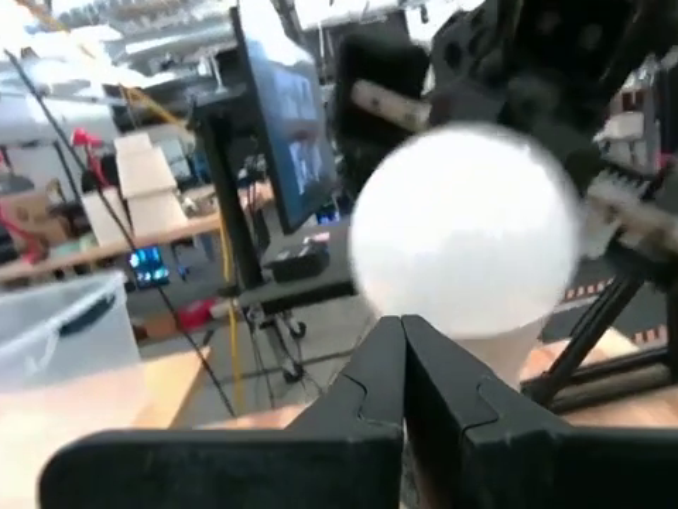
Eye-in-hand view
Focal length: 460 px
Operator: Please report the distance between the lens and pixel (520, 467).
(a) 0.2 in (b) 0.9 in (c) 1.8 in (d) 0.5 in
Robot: c
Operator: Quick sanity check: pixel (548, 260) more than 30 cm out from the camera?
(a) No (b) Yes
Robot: a
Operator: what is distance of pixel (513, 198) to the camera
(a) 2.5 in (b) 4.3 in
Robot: b
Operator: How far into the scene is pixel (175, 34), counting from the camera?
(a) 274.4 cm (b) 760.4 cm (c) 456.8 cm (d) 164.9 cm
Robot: c
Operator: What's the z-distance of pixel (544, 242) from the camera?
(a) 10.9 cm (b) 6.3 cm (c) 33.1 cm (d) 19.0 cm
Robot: a
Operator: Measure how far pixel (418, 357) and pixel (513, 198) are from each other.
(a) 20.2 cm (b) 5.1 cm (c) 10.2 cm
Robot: b
